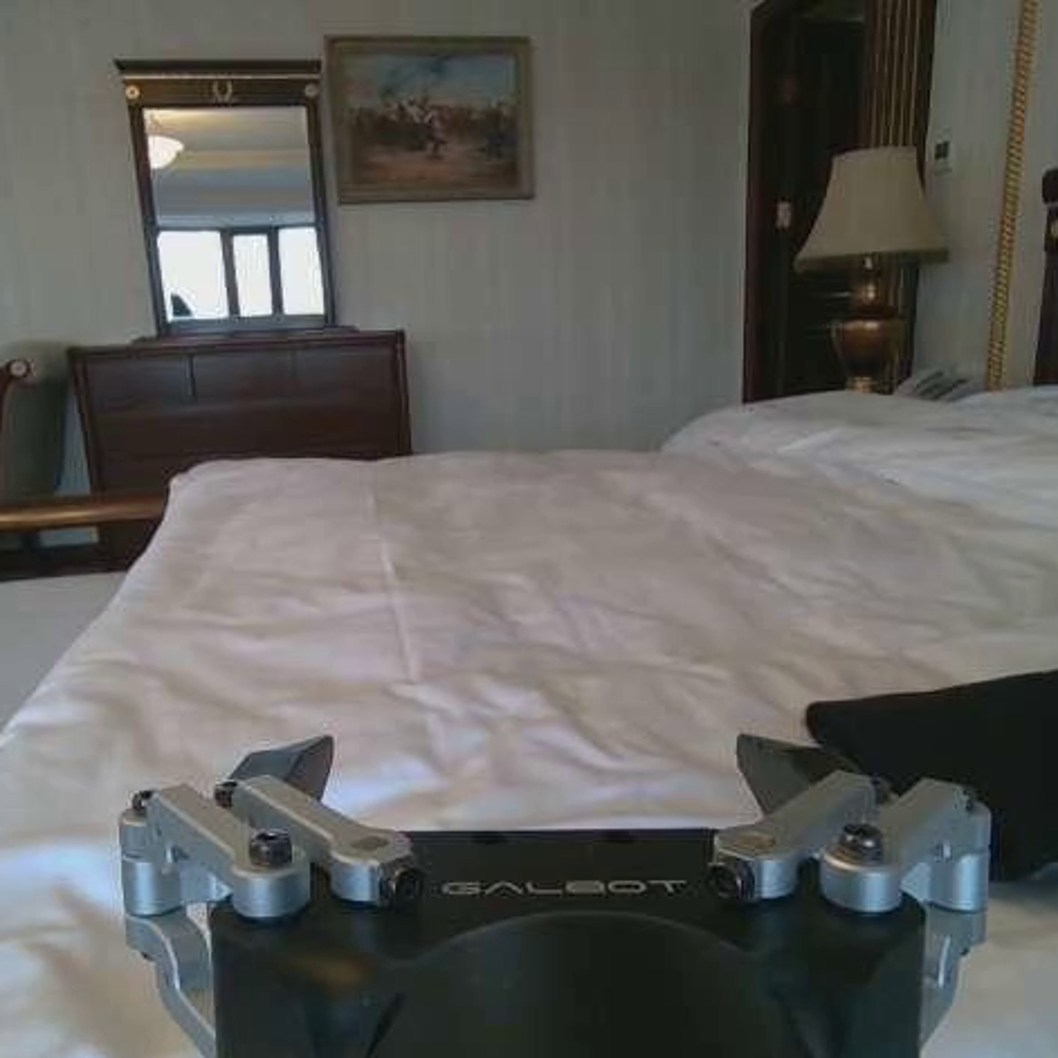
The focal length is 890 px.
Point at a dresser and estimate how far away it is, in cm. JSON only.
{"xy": [167, 403], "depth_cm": 309.5}
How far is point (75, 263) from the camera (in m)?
3.356
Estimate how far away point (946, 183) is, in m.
2.628
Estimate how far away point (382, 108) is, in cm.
345.5
